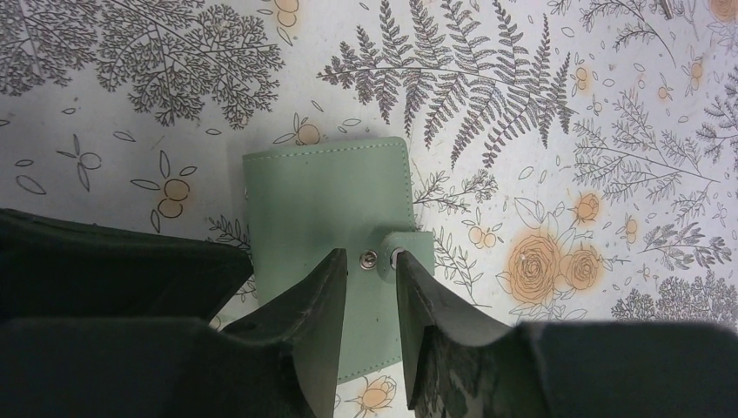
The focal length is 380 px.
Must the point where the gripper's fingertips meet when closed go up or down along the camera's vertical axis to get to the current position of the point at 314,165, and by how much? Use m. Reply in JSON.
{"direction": "up", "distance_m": 0.038}

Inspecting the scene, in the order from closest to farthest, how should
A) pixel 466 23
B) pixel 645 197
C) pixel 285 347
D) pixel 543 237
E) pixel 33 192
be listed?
1. pixel 285 347
2. pixel 33 192
3. pixel 466 23
4. pixel 543 237
5. pixel 645 197

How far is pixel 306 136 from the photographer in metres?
0.173

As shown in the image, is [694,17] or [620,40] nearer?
[620,40]

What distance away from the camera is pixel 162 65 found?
15.1cm

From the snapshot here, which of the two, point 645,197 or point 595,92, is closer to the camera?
point 595,92

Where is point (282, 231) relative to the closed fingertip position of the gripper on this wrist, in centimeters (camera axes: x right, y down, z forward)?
(-3.6, -1.1, 0.4)

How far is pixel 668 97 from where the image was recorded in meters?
0.264

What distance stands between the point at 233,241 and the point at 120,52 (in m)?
0.086

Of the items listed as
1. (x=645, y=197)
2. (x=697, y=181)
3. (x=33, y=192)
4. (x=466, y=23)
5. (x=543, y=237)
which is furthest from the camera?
(x=697, y=181)

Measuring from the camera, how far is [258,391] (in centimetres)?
5.1

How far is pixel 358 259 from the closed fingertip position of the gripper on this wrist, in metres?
0.019

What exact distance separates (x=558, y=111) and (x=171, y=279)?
0.223 metres

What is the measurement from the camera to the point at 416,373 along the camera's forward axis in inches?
3.34

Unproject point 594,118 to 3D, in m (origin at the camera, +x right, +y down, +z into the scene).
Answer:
(0.142, -0.060, 0.239)

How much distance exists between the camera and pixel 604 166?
9.59 inches

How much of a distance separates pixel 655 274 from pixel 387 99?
0.234 m

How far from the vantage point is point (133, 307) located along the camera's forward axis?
0.114 meters

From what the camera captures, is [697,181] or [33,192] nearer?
[33,192]

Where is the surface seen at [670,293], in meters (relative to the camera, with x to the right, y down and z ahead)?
(0.220, 0.059, 0.275)

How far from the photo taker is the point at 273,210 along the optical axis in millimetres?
151

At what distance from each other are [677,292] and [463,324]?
292 millimetres

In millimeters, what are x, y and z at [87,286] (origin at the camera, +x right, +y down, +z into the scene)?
(-77, 20, 101)

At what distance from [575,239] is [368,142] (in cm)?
15.7

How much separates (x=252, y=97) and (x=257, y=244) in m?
0.064

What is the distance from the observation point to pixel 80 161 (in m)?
0.142

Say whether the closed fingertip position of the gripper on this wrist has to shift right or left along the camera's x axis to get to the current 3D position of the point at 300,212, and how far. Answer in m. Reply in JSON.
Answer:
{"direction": "left", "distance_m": 0.029}
